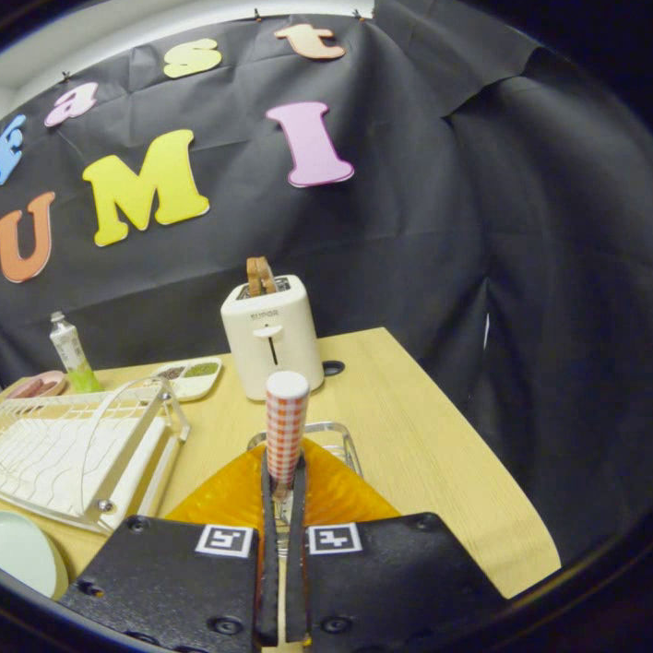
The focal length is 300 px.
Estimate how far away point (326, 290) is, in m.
0.74
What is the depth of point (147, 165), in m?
0.62
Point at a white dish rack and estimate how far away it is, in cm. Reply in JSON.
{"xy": [74, 451], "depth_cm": 32.5}
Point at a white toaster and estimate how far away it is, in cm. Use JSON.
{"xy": [271, 334], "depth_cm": 39.2}
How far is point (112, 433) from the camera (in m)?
0.38
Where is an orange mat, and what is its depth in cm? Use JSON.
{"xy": [331, 495], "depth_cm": 8.9}
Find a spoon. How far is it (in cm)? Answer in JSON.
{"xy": [287, 422], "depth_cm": 9.0}
